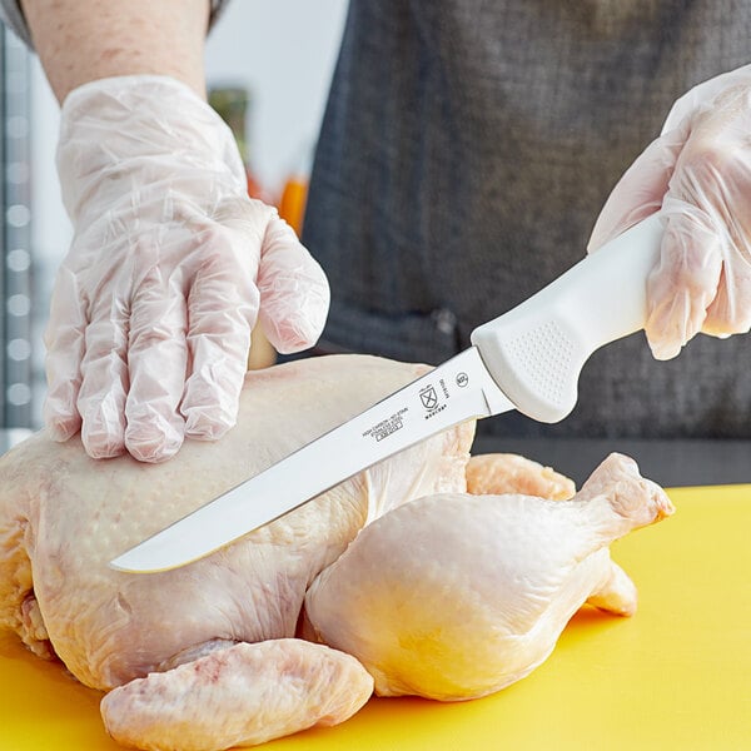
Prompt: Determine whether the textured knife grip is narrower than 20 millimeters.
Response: no

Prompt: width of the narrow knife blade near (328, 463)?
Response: roughly 19 millimeters

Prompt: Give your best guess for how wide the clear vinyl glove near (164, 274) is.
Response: roughly 115 millimeters

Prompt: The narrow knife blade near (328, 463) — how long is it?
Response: roughly 162 millimeters

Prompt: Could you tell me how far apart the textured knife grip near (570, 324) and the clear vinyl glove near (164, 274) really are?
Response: roughly 184 millimeters

